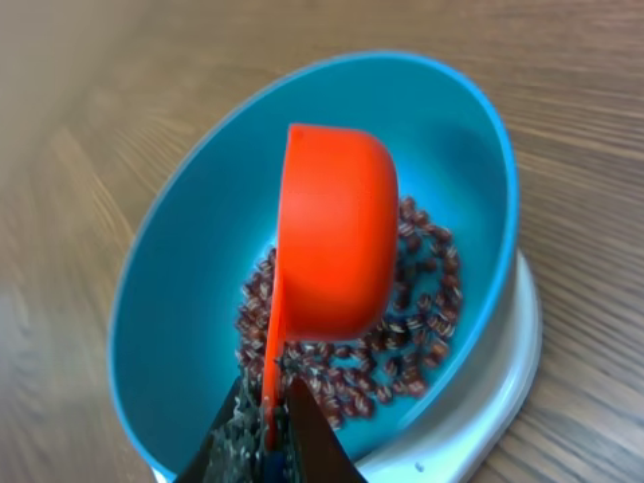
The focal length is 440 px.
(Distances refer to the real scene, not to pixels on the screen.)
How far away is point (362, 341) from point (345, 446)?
0.134 feet

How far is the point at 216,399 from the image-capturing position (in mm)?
188

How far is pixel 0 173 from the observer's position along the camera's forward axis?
0.77 m

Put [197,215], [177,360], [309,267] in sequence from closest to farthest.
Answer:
[309,267]
[177,360]
[197,215]

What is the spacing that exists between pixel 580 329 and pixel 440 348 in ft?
0.21

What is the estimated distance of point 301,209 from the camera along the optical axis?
0.11 meters

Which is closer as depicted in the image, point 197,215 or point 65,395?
point 197,215

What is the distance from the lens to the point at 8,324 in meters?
0.47

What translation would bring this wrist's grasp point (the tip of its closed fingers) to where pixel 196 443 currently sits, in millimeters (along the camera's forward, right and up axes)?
(58, -36, -38)

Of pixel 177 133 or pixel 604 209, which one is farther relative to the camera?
pixel 177 133

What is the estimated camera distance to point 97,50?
2.483 ft

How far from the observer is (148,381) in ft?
0.56

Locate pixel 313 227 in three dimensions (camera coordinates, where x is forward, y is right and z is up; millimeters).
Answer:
(105, -2, 3)

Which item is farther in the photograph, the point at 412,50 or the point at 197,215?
the point at 412,50

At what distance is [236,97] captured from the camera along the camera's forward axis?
1.451 feet

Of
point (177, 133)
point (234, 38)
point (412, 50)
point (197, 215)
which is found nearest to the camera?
point (197, 215)

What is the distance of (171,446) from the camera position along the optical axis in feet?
0.47

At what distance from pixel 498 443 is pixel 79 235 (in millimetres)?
474

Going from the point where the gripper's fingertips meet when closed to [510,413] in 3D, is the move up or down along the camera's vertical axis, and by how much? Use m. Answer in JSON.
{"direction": "down", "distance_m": 0.030}

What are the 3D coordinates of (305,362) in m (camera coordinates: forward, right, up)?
(0.192, -0.008, -0.053)

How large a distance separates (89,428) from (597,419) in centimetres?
32.0

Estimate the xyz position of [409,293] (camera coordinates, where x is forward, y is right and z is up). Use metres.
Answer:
(0.184, 0.036, -0.021)

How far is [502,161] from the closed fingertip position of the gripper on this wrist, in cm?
8.2

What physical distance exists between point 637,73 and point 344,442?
0.740 feet

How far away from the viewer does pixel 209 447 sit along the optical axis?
6.2 cm

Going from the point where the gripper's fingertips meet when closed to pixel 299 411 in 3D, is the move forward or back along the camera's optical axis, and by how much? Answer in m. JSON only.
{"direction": "back", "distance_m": 0.021}

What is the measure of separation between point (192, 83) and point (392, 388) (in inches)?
18.40
